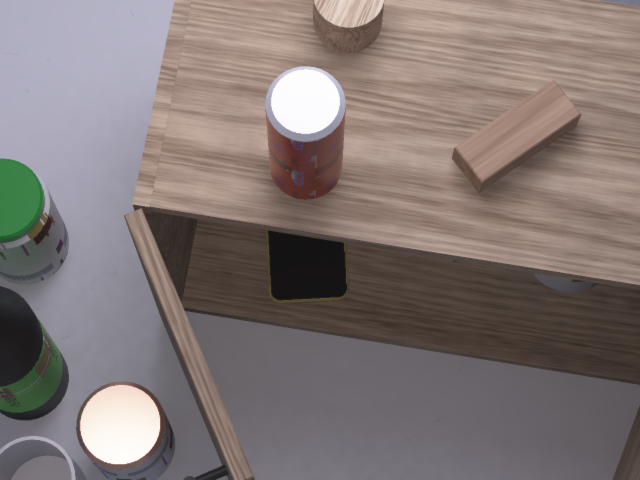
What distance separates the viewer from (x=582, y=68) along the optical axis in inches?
49.05

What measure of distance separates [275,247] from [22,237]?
0.778 feet

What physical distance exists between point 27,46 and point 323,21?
1.543ft

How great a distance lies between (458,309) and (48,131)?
1.373 ft

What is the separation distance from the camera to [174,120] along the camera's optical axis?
4.044ft

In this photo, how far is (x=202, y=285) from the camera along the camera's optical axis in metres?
1.509

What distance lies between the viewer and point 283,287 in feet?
4.922

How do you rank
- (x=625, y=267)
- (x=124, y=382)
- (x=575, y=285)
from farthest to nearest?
1. (x=575, y=285)
2. (x=124, y=382)
3. (x=625, y=267)

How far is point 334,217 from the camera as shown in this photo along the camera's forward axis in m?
1.212

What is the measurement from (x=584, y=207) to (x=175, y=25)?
0.334 m

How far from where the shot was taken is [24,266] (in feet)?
4.791

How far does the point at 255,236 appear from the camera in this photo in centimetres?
152.2

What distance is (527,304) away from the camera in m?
1.506

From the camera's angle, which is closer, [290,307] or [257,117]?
[257,117]

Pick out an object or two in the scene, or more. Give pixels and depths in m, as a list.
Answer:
- can (305,132): 1.088 m

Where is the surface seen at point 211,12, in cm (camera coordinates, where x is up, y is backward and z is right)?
(17.2, -125.7, -8.2)

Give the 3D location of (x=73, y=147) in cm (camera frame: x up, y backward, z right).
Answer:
(8.7, -155.9, -23.1)
